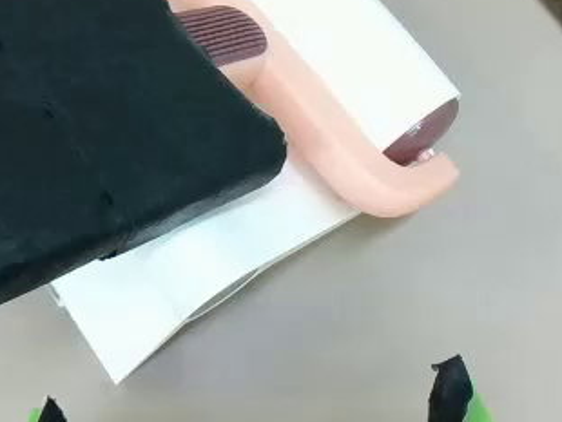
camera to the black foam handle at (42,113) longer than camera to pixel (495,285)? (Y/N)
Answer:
N
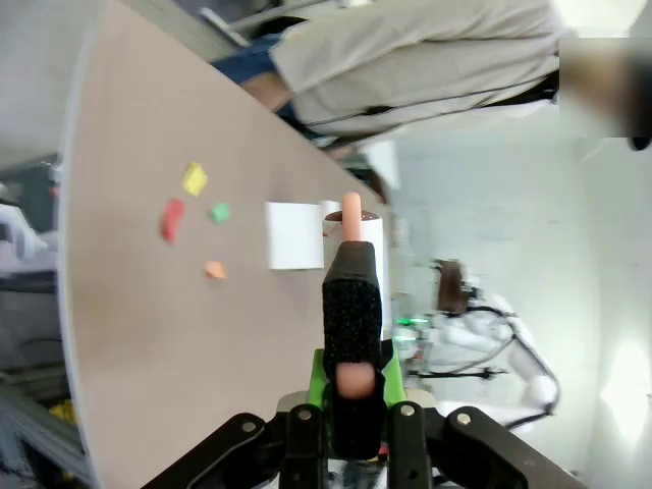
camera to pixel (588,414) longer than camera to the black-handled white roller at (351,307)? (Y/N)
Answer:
Y
